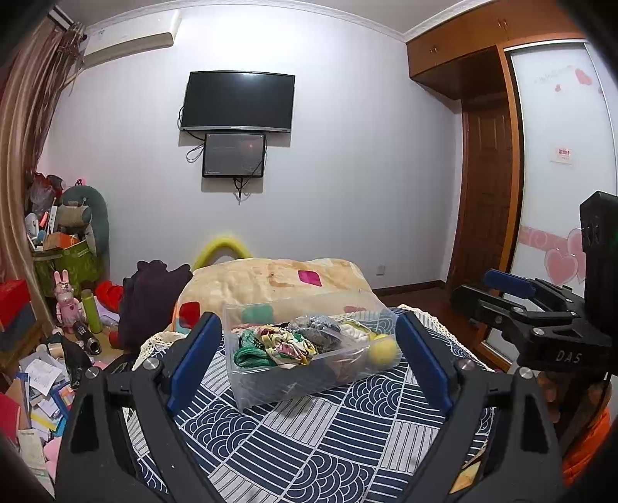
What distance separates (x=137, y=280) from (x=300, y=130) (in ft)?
4.523

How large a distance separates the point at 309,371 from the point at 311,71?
1864 millimetres

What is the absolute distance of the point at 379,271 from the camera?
2042mm

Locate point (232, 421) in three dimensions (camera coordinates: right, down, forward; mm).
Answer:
(-95, 210, 224)

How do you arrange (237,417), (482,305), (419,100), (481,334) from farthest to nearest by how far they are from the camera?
1. (419,100)
2. (481,334)
3. (237,417)
4. (482,305)

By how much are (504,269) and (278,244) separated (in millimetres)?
1527

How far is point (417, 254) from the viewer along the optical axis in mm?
2131

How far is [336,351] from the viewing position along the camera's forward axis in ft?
0.888

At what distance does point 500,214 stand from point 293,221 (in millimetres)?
1779

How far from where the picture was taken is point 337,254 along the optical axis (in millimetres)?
1859

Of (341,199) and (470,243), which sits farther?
(470,243)

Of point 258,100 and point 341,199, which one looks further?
point 341,199

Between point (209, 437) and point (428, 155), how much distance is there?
92.75 inches

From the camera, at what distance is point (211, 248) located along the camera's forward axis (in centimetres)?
153.3

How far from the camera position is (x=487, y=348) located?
111.9cm

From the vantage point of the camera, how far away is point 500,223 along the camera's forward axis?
1558 millimetres

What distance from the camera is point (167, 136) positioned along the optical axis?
1.248 m

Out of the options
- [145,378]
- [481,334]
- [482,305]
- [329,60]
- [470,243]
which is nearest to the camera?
[145,378]

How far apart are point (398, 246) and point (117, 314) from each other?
2084 mm

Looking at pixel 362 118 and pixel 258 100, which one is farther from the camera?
pixel 362 118

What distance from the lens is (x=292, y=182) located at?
1.606 m

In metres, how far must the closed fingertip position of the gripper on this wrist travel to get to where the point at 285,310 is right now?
0.295

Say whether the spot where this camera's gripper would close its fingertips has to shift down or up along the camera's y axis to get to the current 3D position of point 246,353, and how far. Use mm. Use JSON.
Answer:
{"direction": "down", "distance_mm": 78}

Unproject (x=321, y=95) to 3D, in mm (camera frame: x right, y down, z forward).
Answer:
(83, -1136, 1482)

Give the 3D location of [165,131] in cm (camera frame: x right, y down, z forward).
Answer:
(-96.7, -79.6, 123.5)

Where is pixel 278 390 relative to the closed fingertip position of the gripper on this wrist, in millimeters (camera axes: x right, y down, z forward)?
(-39, 139, 125)

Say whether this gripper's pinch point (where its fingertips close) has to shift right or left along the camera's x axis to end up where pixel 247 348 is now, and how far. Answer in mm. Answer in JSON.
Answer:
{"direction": "left", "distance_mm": 69}
